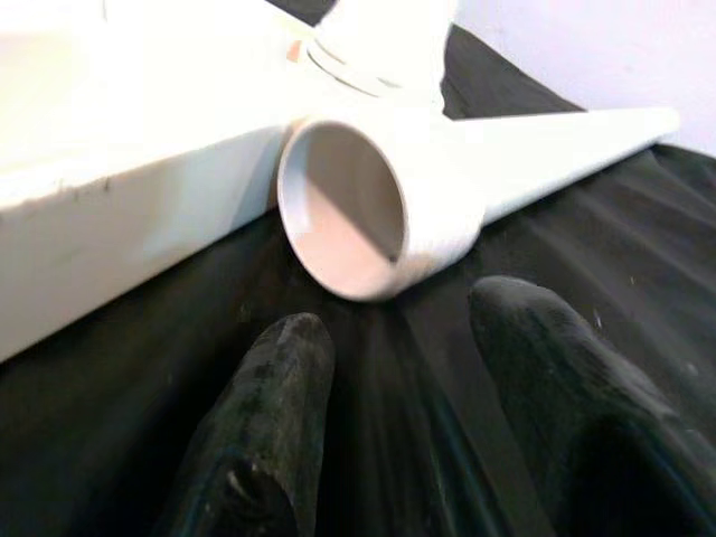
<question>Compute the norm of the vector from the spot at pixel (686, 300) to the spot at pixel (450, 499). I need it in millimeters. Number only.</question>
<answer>176</answer>
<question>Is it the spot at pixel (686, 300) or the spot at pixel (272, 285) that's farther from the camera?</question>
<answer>spot at pixel (686, 300)</answer>
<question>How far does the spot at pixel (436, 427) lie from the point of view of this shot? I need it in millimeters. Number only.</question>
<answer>117</answer>
